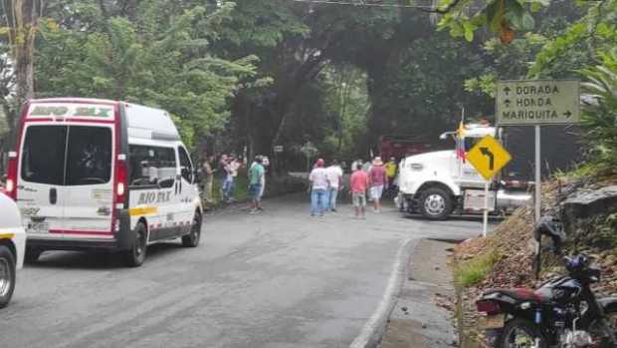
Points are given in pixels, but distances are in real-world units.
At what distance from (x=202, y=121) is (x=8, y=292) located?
14.0 meters

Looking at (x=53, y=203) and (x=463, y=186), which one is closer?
(x=53, y=203)

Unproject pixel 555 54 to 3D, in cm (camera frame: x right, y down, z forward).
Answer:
(300, -145, 996)

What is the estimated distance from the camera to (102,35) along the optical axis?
846 inches

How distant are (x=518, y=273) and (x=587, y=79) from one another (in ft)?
13.7

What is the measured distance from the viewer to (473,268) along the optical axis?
11.6 meters

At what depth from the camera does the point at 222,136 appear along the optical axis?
1826 inches

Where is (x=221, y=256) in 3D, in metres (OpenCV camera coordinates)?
(-1.53, 1.45, 14.44)

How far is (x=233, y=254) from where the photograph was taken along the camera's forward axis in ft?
48.3

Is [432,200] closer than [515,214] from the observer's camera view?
No

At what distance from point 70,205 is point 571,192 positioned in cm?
726

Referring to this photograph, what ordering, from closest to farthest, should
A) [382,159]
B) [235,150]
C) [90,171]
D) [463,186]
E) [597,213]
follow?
[597,213] < [90,171] < [463,186] < [382,159] < [235,150]

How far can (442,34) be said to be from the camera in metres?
32.8

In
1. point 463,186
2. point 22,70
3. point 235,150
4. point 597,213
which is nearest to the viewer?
point 597,213

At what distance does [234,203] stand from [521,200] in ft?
36.4

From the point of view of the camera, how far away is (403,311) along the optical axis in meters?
9.75

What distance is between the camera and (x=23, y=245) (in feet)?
30.8

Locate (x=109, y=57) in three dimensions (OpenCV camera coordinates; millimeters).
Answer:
(-5183, -3040, 21406)

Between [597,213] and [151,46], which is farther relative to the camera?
[151,46]

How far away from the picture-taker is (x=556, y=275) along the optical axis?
9219 mm

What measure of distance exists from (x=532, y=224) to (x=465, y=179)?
12701 millimetres

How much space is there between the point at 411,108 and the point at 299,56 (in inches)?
238

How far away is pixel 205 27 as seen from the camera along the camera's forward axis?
24391 millimetres
